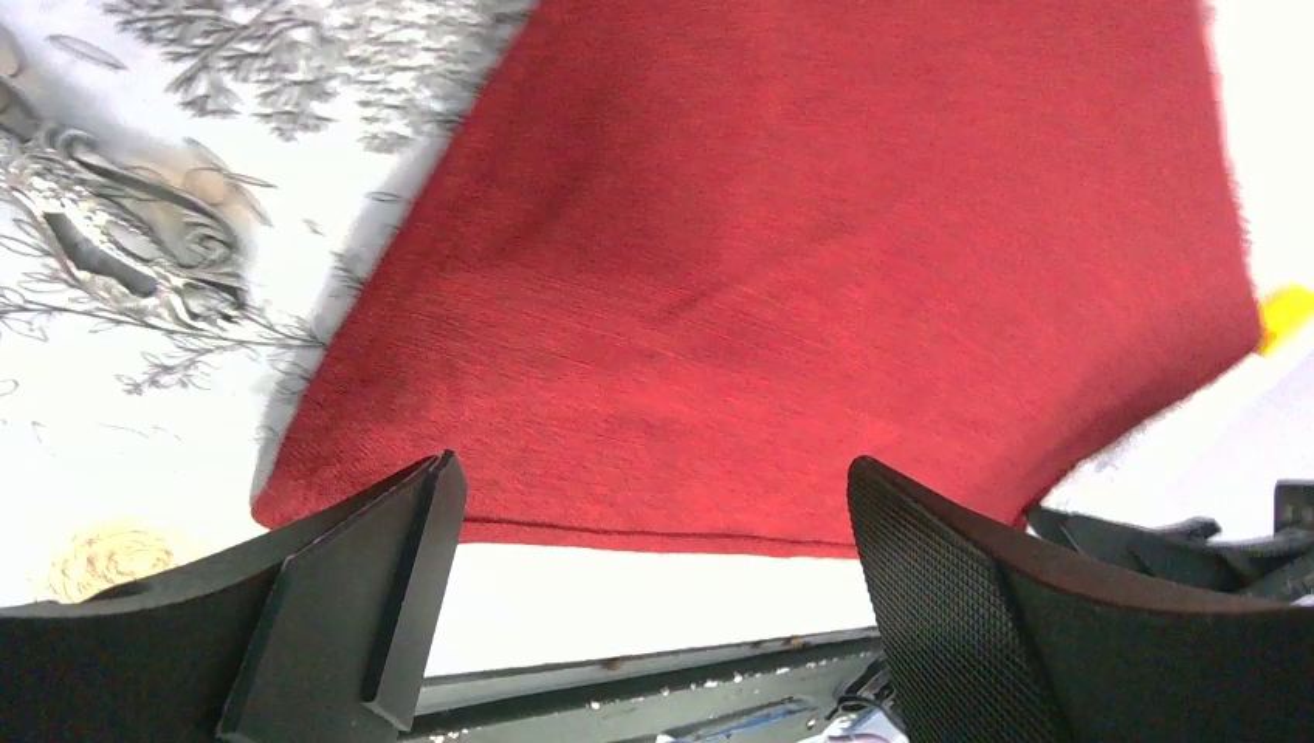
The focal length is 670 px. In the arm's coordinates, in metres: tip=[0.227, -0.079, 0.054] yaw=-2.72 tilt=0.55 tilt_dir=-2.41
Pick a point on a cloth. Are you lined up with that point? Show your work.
Cloth: pixel (809, 232)
Spot straight below the gripper: (573, 363)
Offset right in the picture ≈ 0.073 m
Offset up in the picture ≈ 0.020 m
Picture right, in the arm's axes = (cos(yaw), sin(yaw)) = (cos(-2.72), sin(-2.72)) = (-0.912, -0.409)
Picture up, in the arm's axes = (-sin(yaw), cos(yaw)) = (0.409, -0.912)
Move = offset right * picture right + offset up * picture up = 0.073 * (-0.912, -0.409) + 0.020 * (0.409, -0.912) = (-0.058, -0.048) m
Goal = tip + move = (0.227, -0.079) + (-0.058, -0.048) = (0.169, -0.127) m
Distance to move = sqrt((-0.058)^2 + (-0.048)^2) = 0.075 m
Lined up (within 0.02 m)? 0.075 >= 0.02, so no
